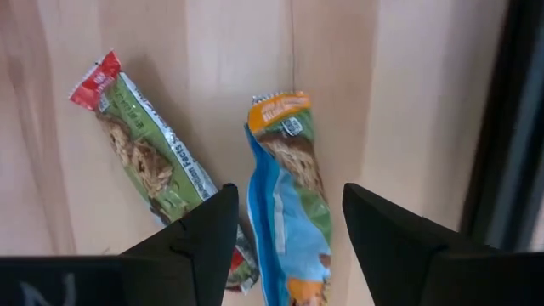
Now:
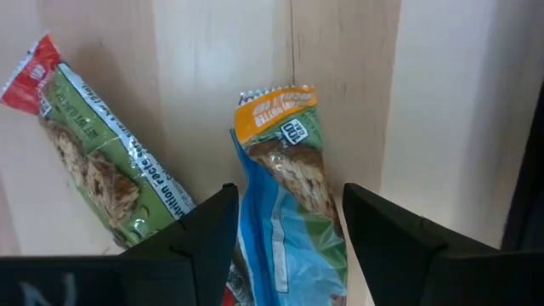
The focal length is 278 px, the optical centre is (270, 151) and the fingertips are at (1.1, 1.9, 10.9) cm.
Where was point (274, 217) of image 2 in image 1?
[276, 193]
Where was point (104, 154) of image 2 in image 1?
[147, 140]
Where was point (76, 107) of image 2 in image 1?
[130, 104]
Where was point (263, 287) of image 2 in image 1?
[266, 251]
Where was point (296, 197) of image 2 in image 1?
[292, 174]
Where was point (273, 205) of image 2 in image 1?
[275, 183]
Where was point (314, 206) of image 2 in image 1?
[306, 182]
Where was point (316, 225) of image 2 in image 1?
[308, 198]
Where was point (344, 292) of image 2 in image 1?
[329, 252]
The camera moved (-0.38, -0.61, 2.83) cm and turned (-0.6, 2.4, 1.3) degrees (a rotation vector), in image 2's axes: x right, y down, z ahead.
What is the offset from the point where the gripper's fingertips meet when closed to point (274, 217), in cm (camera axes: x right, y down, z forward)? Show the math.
Same point in image 1: (276, 193)
Lens distortion: small
Corrected for the turn = (276, 193) rotated by (0.6, -2.4, -1.3) degrees = (265, 190)
Parallax in y = 190 − 217 = -27 px
Pixels from centre = 190 − 151 = 39 px
Depth = (focal length × move down − pixels from centre × move ahead) / parallax = (278 × (-0.61) − 39 × 2.83) / (-27) = (-169.58 − 110.37) / (-27) = -279.95 / (-27) = 10.4 cm
Right of the camera = (x − centre x) × depth / focal length = (274 − 270) × 10.4 / 278 = 0.1 cm
Down from the camera = (y − centre y) × depth / focal length = (217 − 151) × 10.4 / 278 = 2.5 cm
From the fingertips = (right, down, depth) − fingertips = (0.1, 2.5, 10.4) − (1.1, 1.9, 10.9) = (-1.0, 0.6, -0.5) cm
Between the fingers? yes
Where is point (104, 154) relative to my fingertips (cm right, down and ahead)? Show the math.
Same point in image 1: (147, 140)
Lens distortion: small
Corrected for the turn = (147, 140) rotated by (0.6, -2.4, -1.3) degrees = (132, 140)
Parallax in x = 132 − 104 = 28 px
Pixels from centre = 132 − 270 = -138 px
Depth = (focal length × move right − pixels from centre × move ahead) / parallax = (278 × (-0.38) − (-138) × 2.83) / 28 = (-105.64 − (-390.54)) / 28 = 284.9 / 28 = 10.2 cm
Right of the camera = (x − centre x) × depth / focal length = (104 − 270) × 10.2 / 278 = -6.1 cm
Down from the camera = (y − centre y) × depth / focal length = (154 − 151) × 10.2 / 278 = 0.1 cm
From the fingertips = (right, down, depth) − fingertips = (-6.1, 0.1, 10.2) − (1.1, 1.9, 10.9) = (-7.2, -1.8, -0.7) cm
Between the fingers? no
